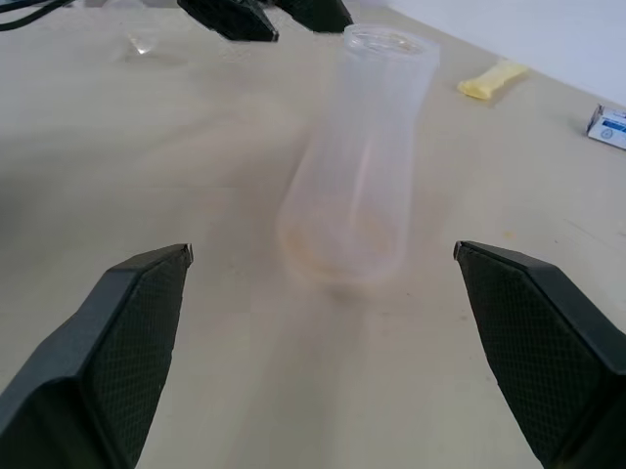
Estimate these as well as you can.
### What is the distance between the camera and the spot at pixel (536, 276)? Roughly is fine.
0.07 meters

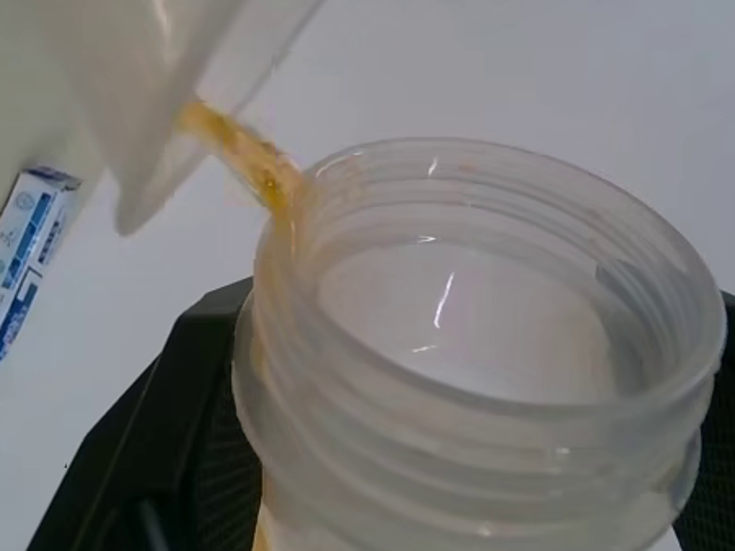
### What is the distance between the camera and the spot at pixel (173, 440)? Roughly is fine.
0.06 meters

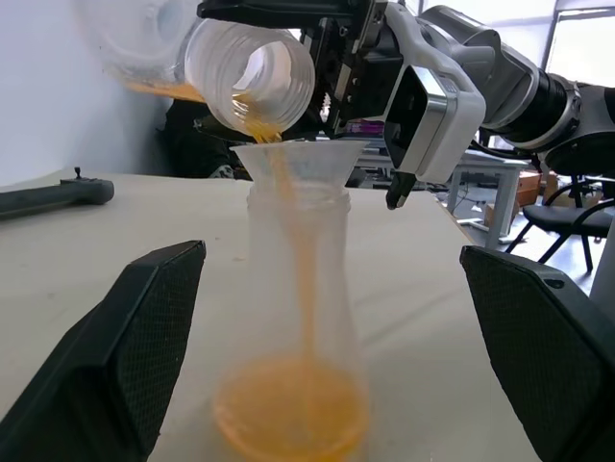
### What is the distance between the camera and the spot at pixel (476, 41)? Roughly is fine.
0.25 meters

